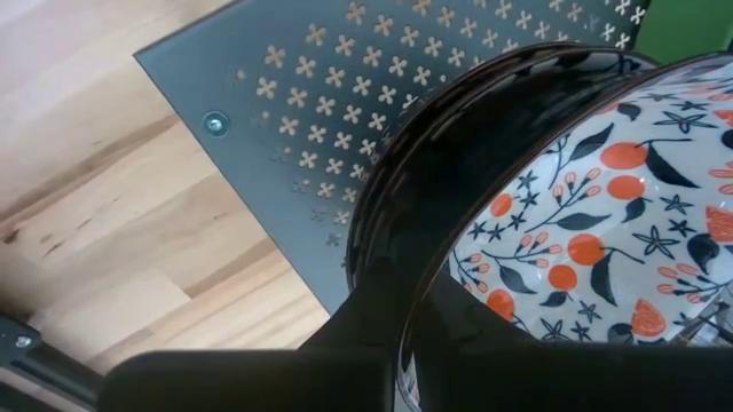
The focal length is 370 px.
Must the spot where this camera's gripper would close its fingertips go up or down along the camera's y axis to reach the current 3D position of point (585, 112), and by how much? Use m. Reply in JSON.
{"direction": "up", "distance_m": 0.039}

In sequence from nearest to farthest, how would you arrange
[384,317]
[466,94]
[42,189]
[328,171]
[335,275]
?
1. [384,317]
2. [466,94]
3. [328,171]
4. [335,275]
5. [42,189]

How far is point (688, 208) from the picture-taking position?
0.13 meters

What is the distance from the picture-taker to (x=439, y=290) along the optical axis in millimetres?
81

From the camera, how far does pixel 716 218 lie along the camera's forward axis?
13.0cm

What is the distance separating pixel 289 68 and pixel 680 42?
0.504 feet

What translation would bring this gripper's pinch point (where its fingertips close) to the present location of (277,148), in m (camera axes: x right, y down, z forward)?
(-0.045, -0.042, 0.036)

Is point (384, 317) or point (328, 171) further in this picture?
point (328, 171)

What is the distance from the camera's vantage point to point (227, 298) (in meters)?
0.35

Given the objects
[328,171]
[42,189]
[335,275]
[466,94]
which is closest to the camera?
[466,94]

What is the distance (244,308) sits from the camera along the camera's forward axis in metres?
0.36

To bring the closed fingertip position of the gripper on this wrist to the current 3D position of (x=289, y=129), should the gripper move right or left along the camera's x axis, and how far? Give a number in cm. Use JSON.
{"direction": "left", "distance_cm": 4.0}

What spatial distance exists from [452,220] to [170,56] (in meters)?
0.10

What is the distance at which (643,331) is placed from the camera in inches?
5.52

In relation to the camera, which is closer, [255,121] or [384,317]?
[384,317]

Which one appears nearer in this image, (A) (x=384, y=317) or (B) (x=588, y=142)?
(A) (x=384, y=317)

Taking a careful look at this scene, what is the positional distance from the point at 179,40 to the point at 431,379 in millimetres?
123

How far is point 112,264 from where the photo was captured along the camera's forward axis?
30.2cm

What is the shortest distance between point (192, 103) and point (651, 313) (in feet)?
0.61

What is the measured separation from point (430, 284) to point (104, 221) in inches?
11.59

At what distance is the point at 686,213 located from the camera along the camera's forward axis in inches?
5.27

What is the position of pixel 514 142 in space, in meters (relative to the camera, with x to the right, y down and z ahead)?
(0.034, -0.015, 0.085)

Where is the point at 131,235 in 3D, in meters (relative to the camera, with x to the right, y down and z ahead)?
(-0.187, 0.021, 0.296)

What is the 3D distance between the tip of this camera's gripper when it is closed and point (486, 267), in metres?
0.06

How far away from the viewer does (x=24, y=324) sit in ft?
0.92

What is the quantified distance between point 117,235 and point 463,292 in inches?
11.94

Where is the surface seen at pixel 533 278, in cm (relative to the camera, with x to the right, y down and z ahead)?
(7.0, 2.9, 15.3)
